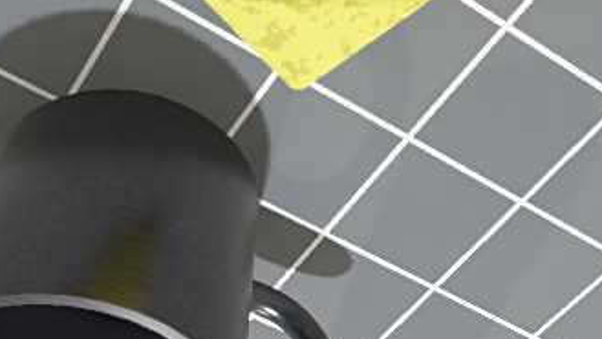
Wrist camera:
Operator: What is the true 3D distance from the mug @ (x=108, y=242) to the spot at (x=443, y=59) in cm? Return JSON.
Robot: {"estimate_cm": 10.8}
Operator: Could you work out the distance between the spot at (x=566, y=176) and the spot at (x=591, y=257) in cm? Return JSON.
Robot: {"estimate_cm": 3.8}
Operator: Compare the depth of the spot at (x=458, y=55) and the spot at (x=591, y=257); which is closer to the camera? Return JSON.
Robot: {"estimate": "spot at (x=458, y=55)"}
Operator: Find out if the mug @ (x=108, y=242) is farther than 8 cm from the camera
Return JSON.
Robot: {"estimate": true}
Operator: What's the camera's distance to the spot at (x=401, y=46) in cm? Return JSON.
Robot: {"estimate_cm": 24.0}
